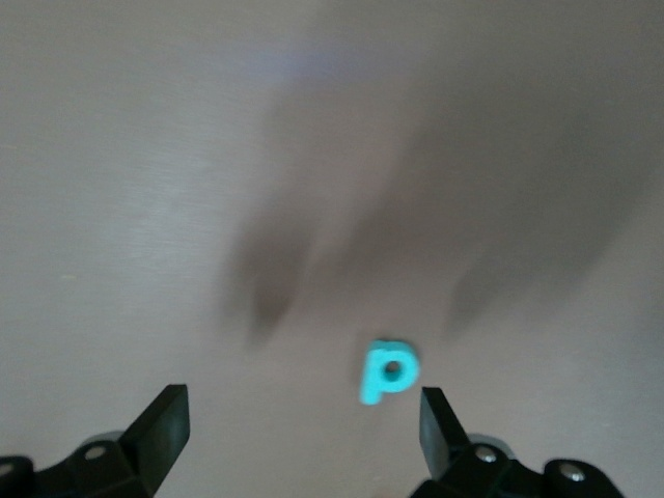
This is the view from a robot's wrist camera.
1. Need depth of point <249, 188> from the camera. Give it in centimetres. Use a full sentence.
The z-distance from the camera to point <249, 188> is 17.5 centimetres.
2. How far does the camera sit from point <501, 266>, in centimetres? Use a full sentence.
The distance between the lens and point <501, 266> is 18.7 centimetres.
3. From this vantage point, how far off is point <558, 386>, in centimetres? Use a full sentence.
In camera coordinates, point <558, 386> has a depth of 20.6 centimetres.
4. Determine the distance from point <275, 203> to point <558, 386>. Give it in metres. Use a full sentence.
Measured in 3D, the distance from point <275, 203> to point <558, 386> is 0.171 metres.
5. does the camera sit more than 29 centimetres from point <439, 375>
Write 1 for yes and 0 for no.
0
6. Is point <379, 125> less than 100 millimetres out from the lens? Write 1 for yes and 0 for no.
0
